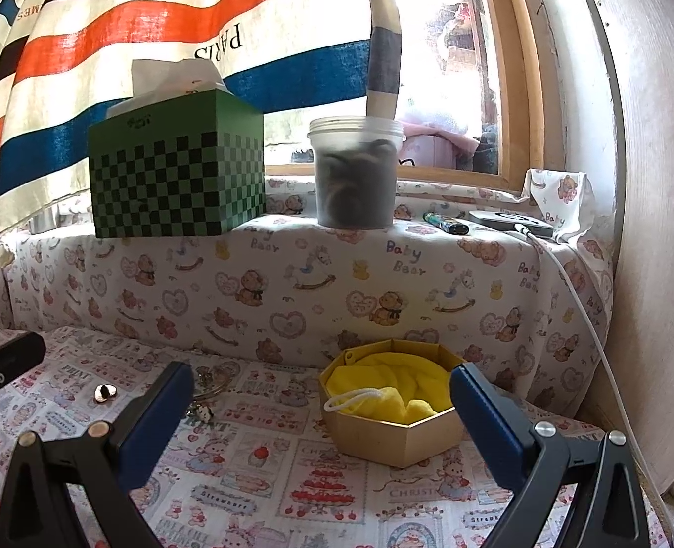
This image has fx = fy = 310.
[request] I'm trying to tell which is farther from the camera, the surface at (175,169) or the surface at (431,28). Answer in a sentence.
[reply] The surface at (431,28) is more distant.
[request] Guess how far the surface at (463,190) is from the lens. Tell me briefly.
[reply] Around 0.346m.
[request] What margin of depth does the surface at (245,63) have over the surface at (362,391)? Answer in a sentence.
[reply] The surface at (245,63) is farther by 0.096m.
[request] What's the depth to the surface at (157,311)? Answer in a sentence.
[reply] The depth is 0.307m.
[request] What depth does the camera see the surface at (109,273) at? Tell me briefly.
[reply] Roughly 0.298m.
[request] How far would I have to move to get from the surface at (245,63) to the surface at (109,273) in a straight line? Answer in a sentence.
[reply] The distance is about 0.304m.
